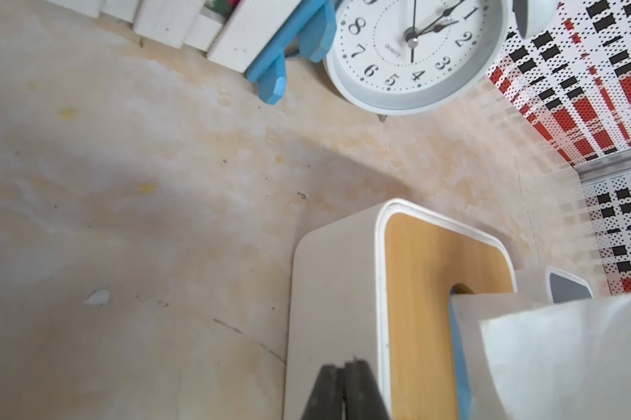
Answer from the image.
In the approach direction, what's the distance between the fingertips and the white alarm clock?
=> about 0.148m
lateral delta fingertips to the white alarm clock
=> right: 0.046m
